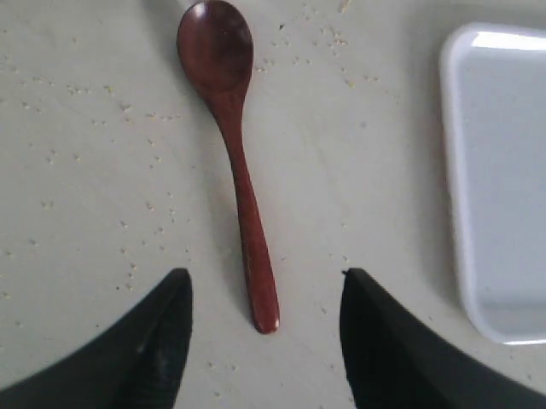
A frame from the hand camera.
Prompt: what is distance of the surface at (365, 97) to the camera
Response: 260 millimetres.

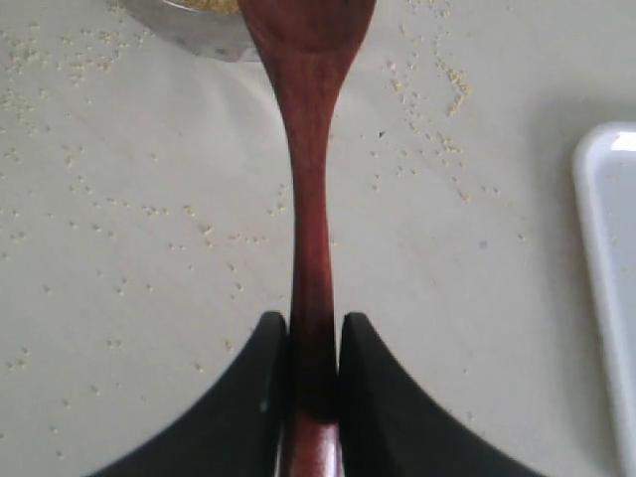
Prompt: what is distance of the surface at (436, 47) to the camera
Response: 281 millimetres.

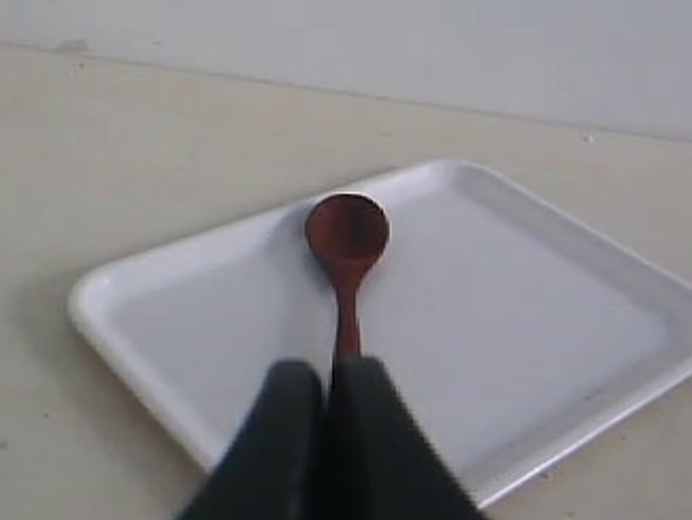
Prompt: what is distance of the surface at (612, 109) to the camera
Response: 682 millimetres.

